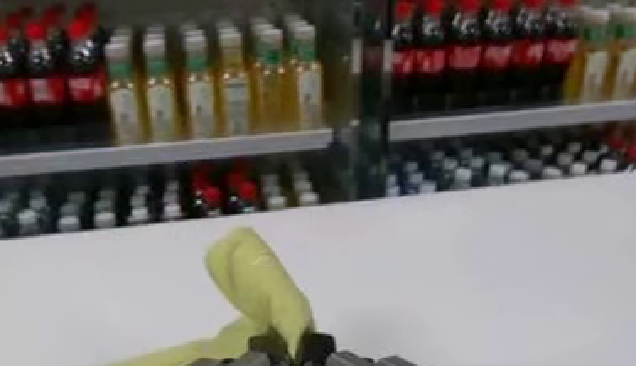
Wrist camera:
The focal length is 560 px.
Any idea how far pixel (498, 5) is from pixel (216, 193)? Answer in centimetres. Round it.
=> 68 cm
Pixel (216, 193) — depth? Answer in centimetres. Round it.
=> 114 cm
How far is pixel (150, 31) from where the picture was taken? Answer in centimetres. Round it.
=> 110 cm
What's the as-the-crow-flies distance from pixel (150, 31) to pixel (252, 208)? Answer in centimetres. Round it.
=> 41 cm
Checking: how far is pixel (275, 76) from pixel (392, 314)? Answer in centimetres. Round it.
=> 73 cm
